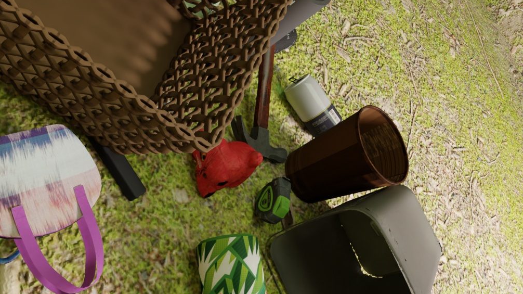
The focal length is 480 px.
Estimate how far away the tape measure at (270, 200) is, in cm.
73.7
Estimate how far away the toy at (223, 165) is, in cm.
70.2
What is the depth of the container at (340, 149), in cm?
80.0
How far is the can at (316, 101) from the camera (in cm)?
89.5
